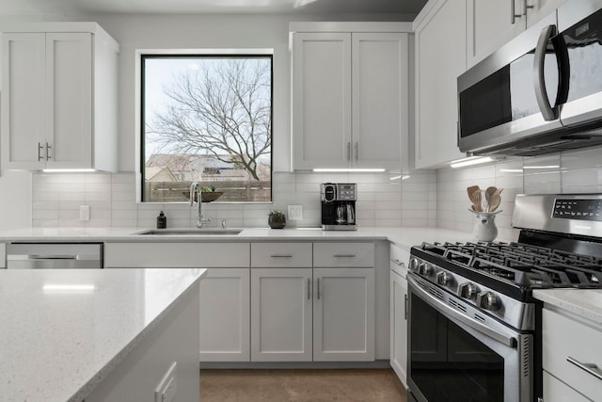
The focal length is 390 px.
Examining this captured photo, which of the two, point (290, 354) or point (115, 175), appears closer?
point (290, 354)

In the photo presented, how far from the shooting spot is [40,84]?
2691 mm

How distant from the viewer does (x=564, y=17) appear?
47.9 inches

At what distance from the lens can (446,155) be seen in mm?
2209

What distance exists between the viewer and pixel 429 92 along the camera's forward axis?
8.07ft

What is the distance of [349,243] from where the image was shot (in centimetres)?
246

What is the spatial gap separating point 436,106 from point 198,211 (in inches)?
72.5

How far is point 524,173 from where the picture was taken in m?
1.99

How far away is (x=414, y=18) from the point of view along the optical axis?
3.12 m

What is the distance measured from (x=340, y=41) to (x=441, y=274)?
1.89 m

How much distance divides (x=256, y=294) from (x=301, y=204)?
2.91ft

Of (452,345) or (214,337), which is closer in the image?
(452,345)

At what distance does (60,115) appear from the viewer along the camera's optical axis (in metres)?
2.71

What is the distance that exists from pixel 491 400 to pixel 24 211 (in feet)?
10.9

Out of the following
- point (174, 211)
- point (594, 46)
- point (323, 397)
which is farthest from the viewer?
point (174, 211)

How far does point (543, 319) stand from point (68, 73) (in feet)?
10.0

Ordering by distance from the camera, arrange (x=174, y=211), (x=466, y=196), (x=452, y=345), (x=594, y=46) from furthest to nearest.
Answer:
1. (x=174, y=211)
2. (x=466, y=196)
3. (x=452, y=345)
4. (x=594, y=46)

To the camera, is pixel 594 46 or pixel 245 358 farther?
pixel 245 358

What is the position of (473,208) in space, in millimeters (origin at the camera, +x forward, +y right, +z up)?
(2096, 932, -41)

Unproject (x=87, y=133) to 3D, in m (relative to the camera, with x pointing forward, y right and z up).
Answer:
(2.71, -1.49, 0.47)

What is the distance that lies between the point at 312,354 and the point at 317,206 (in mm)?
1120

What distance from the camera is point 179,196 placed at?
3188mm

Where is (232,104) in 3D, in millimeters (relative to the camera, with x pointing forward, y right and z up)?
(3230, -568, 807)
